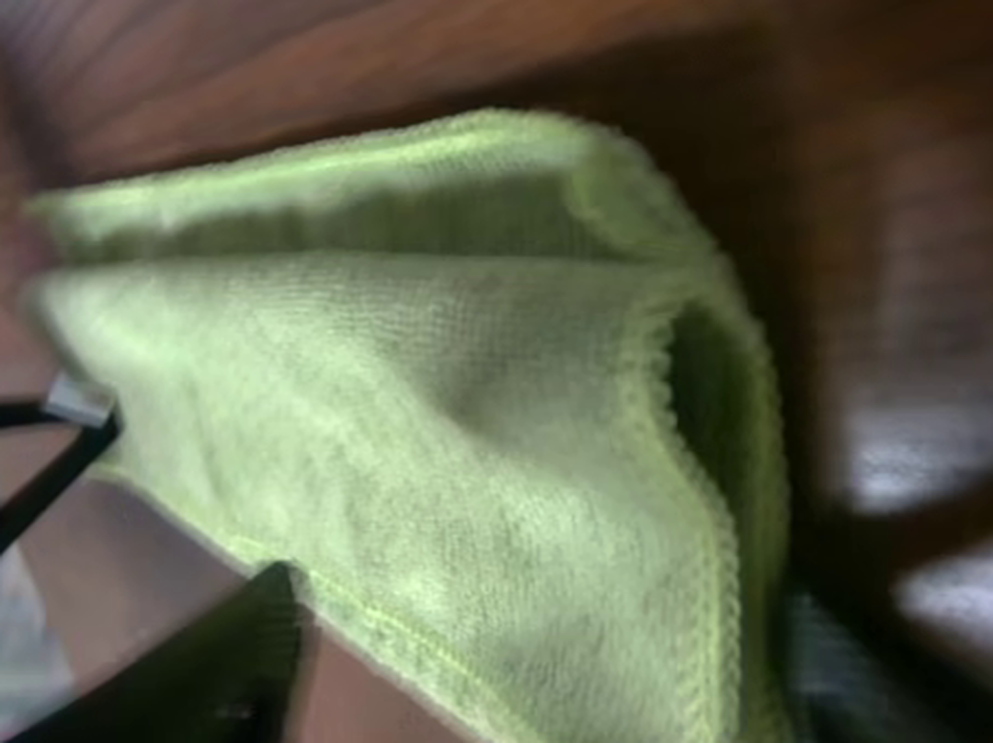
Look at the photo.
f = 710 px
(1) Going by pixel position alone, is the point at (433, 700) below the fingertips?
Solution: yes
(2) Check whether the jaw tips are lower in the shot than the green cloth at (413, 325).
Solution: yes
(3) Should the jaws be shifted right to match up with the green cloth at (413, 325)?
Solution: no
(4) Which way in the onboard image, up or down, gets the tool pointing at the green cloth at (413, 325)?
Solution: up
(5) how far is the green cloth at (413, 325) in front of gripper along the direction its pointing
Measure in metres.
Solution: 0.023m
